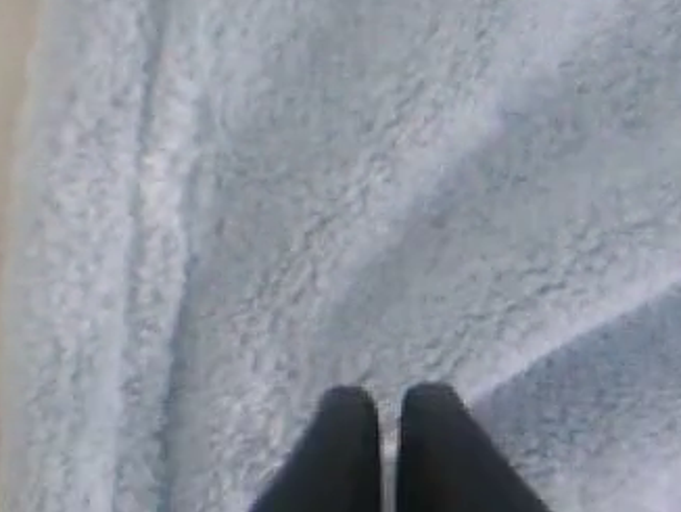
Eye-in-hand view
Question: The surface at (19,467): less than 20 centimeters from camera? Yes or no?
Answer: Yes.

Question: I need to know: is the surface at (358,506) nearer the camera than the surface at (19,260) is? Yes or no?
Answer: Yes.

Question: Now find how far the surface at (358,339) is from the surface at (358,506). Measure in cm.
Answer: 6.2 centimeters.

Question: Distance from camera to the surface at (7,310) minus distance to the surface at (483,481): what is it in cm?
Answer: 5.1 centimeters.

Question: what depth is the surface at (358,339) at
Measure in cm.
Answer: 14.9 centimeters.

